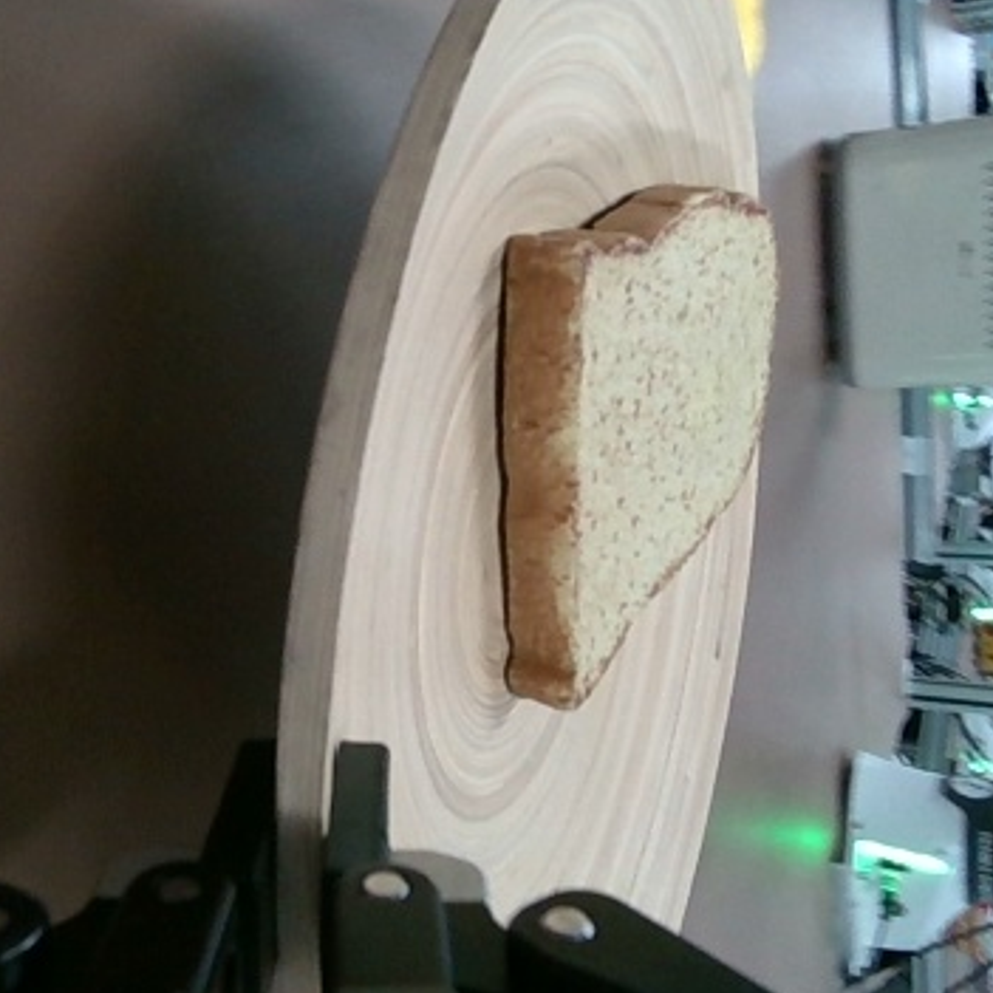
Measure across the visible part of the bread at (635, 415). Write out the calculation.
Physical span ≈ 11.1 cm
Edge pixels: (635, 193), (635, 623)
Apparent span = 623 - 193 = 430 px
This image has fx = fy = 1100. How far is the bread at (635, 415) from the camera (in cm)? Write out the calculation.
Distance from the camera = focal length × physical span / apparent span = 1100 × 11.1 / 430 = 28.4 cm
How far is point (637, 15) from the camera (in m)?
0.249
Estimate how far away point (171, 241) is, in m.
0.244
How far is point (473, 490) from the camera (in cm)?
23.4
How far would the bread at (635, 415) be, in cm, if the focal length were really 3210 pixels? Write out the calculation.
Distance from the camera = focal length × physical span / apparent span = 3210 × 11.1 / 430 = 82.9 cm
